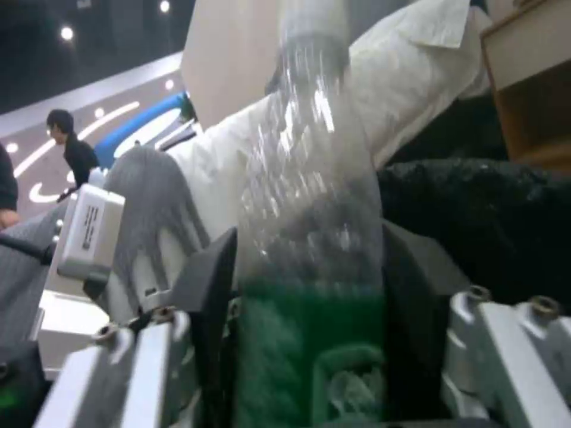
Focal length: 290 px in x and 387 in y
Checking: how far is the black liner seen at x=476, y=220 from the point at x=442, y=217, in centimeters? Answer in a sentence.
The black liner seen at x=476, y=220 and the point at x=442, y=217 sit about 2.3 cm from each other.

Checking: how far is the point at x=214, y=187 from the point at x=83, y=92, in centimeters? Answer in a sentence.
The point at x=214, y=187 and the point at x=83, y=92 sit about 569.4 cm from each other.

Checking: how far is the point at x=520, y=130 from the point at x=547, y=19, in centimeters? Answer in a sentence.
The point at x=520, y=130 and the point at x=547, y=19 sit about 31.6 cm from each other.

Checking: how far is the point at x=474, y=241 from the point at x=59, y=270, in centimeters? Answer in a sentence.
The point at x=474, y=241 and the point at x=59, y=270 sit about 26.9 cm from each other.

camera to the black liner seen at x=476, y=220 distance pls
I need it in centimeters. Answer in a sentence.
The estimated depth of the black liner seen at x=476, y=220 from the camera is 21.5 cm.

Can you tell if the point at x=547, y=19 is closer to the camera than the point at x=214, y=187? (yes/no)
No.

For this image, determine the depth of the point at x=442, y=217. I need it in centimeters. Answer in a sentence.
The distance between the camera and the point at x=442, y=217 comes out to 23.0 cm.

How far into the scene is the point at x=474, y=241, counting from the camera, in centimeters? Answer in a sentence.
In camera coordinates, the point at x=474, y=241 has a depth of 21.7 cm.

